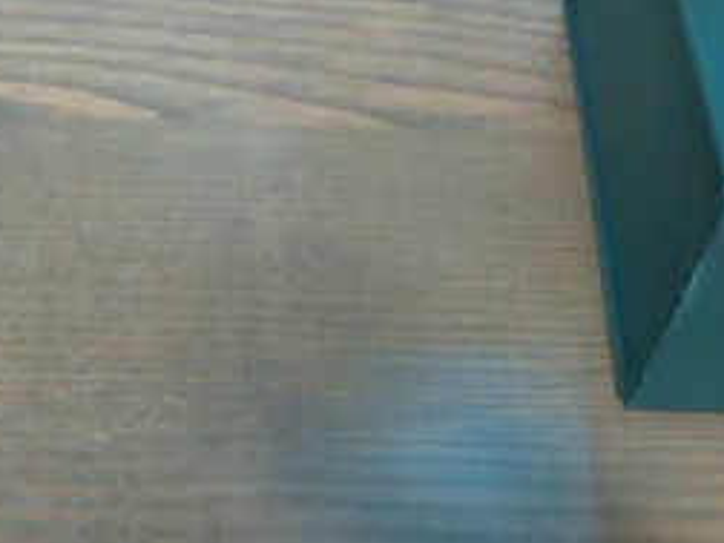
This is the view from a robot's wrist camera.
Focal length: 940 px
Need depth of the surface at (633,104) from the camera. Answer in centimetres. 25.3 cm
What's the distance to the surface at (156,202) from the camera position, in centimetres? 28.2 cm
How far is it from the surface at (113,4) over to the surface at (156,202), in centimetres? 9.8 cm
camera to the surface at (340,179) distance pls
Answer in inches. 11.5 in
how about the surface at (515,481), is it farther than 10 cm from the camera Yep
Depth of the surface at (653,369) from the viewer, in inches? 8.9 in
